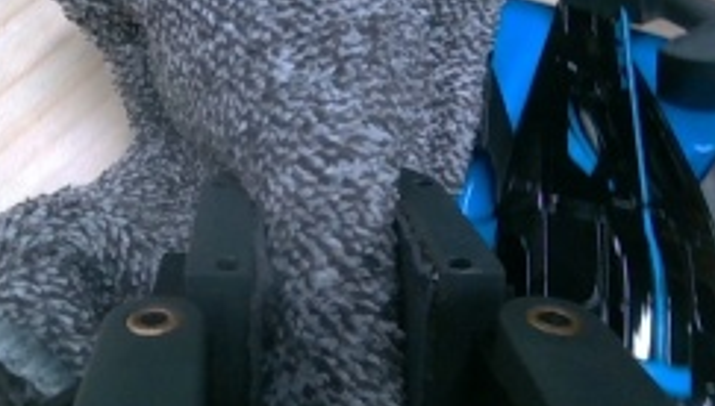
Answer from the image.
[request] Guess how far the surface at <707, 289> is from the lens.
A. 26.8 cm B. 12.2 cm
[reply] B
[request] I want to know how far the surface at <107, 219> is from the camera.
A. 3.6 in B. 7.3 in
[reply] A
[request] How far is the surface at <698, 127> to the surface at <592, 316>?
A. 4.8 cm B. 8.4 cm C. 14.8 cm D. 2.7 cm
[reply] B
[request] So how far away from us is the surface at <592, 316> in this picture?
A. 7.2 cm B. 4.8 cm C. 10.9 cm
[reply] A
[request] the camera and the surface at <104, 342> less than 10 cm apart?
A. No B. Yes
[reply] B
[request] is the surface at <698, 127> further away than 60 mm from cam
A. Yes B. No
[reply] A
